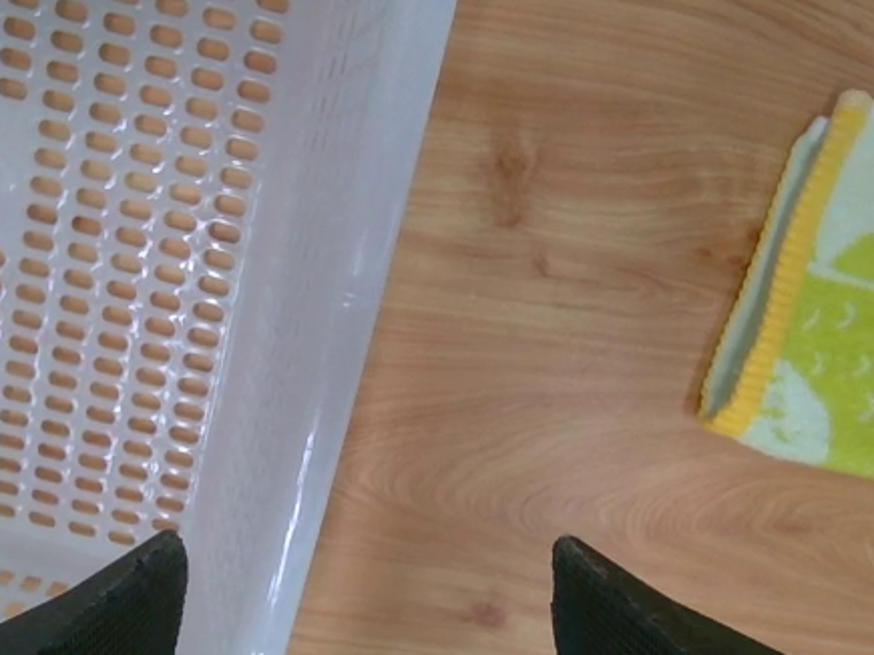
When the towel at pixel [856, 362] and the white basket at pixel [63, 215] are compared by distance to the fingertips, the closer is the white basket.
